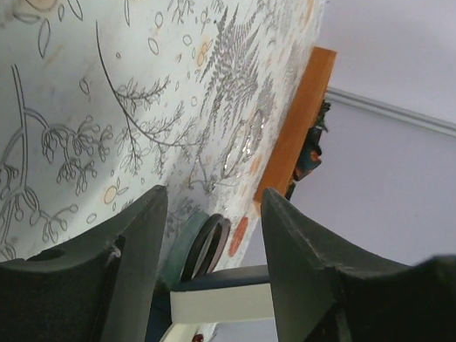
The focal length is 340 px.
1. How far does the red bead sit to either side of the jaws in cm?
left 1.6 cm
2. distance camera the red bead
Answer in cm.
about 31.3 cm
